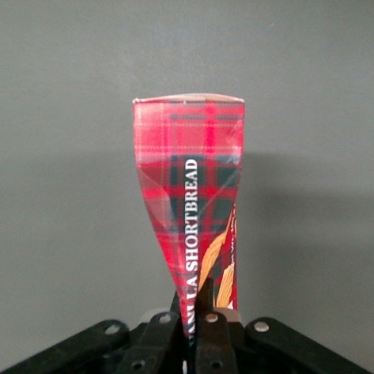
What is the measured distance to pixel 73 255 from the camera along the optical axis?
1.286 feet

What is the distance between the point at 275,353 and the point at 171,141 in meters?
0.080

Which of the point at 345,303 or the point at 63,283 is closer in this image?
the point at 345,303

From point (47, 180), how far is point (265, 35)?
29.6cm

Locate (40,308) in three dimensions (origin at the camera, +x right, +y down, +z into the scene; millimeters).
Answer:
(-188, 158, 412)

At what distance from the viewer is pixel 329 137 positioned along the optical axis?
0.327 metres

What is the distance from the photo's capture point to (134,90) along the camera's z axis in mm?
346

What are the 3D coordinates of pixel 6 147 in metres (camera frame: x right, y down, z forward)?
(-0.209, -0.046, 0.377)

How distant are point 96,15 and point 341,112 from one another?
0.282 m

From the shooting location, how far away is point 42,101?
36.1 centimetres

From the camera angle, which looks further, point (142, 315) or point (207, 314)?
point (142, 315)

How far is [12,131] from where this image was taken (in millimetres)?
372

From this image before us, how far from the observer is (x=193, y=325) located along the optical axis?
11.6 centimetres

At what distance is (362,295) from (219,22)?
357mm

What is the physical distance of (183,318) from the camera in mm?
119

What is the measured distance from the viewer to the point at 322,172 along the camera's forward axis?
335mm

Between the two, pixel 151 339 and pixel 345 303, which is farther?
pixel 345 303
